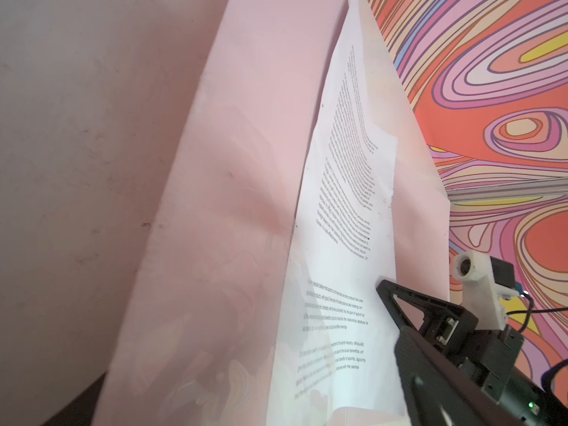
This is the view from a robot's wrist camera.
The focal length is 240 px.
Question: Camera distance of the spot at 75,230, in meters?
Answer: 0.093 meters

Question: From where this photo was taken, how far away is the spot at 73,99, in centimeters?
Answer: 9.5 centimeters

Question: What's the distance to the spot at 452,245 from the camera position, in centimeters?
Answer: 80.8 centimeters

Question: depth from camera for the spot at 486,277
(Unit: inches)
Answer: 10.4 inches

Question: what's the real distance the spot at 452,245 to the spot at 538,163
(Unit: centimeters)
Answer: 29.8 centimeters

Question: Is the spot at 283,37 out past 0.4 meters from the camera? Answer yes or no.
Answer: No

